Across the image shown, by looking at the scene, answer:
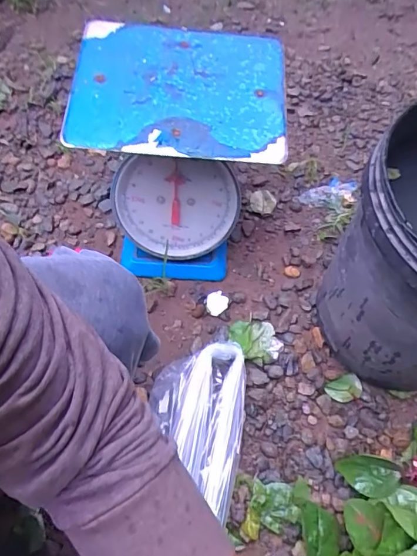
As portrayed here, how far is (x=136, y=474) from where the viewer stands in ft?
0.905

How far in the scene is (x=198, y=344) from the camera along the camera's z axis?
2.440ft

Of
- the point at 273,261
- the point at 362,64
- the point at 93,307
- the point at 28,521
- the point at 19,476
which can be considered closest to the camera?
the point at 19,476

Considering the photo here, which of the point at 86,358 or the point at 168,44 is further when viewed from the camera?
the point at 168,44

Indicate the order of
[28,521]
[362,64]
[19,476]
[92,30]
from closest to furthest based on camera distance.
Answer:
[19,476]
[28,521]
[92,30]
[362,64]

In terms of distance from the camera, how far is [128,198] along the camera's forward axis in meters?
0.725

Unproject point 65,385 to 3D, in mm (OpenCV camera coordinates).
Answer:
(-88, 67, 264)

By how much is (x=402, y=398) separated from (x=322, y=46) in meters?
0.916

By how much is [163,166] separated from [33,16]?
2.881ft

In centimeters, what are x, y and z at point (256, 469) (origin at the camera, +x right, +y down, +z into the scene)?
(7.4, 29.3, 65.4)

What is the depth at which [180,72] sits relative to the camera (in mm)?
652

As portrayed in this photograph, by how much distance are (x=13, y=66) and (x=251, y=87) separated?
0.757 m

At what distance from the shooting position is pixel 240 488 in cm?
63.9

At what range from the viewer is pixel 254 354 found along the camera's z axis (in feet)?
2.366

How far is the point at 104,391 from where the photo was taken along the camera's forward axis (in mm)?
284

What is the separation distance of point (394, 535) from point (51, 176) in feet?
2.863

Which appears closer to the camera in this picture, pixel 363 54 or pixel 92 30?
pixel 92 30

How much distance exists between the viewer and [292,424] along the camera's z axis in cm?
68.6

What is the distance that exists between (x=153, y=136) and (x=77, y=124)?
0.351 ft

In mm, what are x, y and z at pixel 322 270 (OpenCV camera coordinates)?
(217, -15, 809)

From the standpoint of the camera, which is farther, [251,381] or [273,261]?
[273,261]

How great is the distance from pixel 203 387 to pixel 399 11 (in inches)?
45.80

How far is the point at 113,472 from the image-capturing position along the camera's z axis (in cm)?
27.4
